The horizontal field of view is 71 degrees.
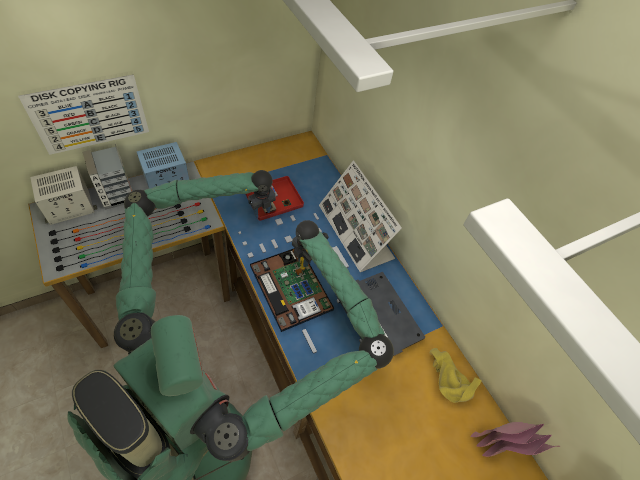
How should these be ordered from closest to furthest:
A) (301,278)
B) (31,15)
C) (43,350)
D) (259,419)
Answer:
(259,419) < (31,15) < (301,278) < (43,350)

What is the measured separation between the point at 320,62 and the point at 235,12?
0.515m

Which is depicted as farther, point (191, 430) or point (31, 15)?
point (31, 15)

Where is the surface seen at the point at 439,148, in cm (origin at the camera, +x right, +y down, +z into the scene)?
(42.1, -32.3, 157.8)

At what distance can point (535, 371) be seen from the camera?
4.906 ft

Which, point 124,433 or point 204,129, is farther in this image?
point 204,129

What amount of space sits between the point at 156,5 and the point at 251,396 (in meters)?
1.910

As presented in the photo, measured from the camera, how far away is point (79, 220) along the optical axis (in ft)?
6.680

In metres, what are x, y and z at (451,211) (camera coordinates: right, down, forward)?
(0.479, -0.104, 1.630)

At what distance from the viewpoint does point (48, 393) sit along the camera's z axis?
7.707 ft

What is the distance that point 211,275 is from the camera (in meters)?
2.849

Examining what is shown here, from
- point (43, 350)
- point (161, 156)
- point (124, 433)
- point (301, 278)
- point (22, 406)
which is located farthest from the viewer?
point (43, 350)

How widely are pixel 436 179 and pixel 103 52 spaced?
1341 millimetres

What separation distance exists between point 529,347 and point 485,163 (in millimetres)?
628

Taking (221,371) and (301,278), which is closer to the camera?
(301,278)

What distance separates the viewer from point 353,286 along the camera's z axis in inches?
61.70

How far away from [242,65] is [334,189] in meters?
0.699

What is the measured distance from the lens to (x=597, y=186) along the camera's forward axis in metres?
1.085

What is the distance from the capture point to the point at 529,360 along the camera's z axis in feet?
4.938

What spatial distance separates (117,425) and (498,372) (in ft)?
4.285

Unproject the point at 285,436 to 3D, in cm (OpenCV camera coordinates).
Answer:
(-18.1, 103.2, 234.9)

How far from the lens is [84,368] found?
2.441m

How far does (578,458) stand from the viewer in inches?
56.78
